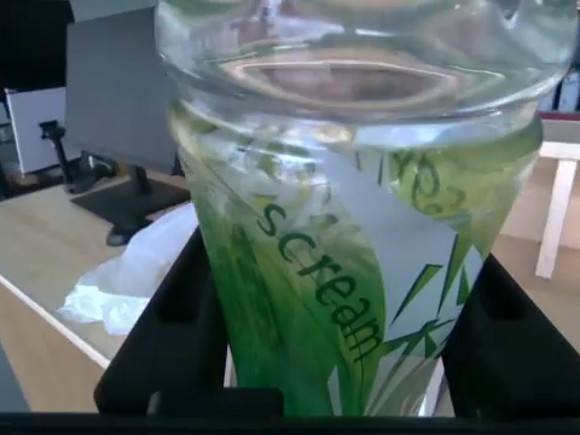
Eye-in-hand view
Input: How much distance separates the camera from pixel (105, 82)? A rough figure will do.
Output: 77 centimetres
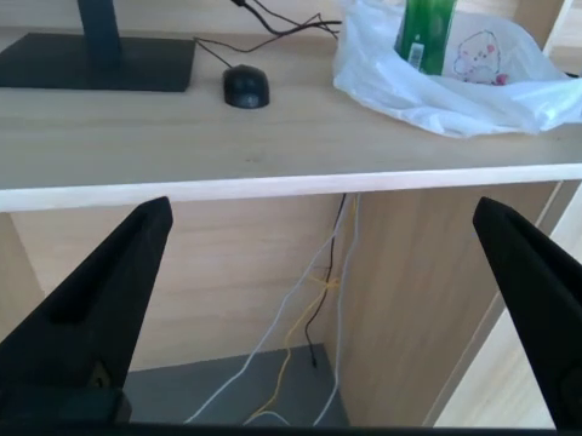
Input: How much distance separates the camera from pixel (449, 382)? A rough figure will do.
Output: 66 centimetres
